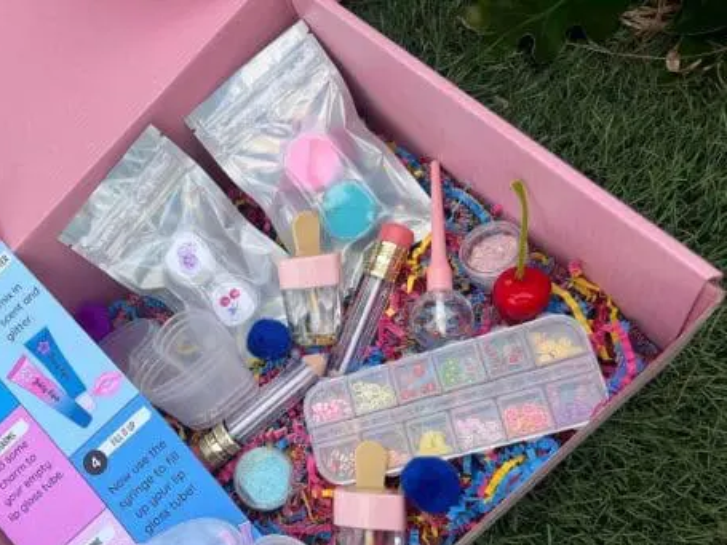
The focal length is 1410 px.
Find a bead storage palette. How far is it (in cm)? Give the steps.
Location: (460, 398)
Endpoints: (310, 433), (598, 366)
Size in pixels = sqrt((598 - 310)^2 + (433 - 366)^2) = 296 px
Physical size: about 13.0 cm
Distance = focal length * physical size / size in pixels = 1410 * 13.0 / 296 = 61.9 cm
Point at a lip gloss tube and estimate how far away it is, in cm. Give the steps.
Location: (371, 296)
Endpoints: (337, 374), (401, 226)
Size in pixels = sqrt((401 - 337)^2 + (374 - 226)^2) = 161 px
Physical size: about 7.4 cm
Distance = focal length * physical size / size in pixels = 1410 * 7.4 / 161 = 64.8 cm
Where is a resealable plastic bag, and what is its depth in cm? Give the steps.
Location: (309, 151)
Endpoints: (235, 74), (417, 240)
Size in pixels = sqrt((417 - 235)^2 + (240 - 74)^2) = 246 px
Physical size: about 11.3 cm
Distance = focal length * physical size / size in pixels = 1410 * 11.3 / 246 = 64.8 cm
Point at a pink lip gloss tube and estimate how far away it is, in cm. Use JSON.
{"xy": [369, 528], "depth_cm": 60.5}
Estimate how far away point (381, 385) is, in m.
0.632
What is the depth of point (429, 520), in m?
0.615
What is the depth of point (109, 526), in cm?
61.8
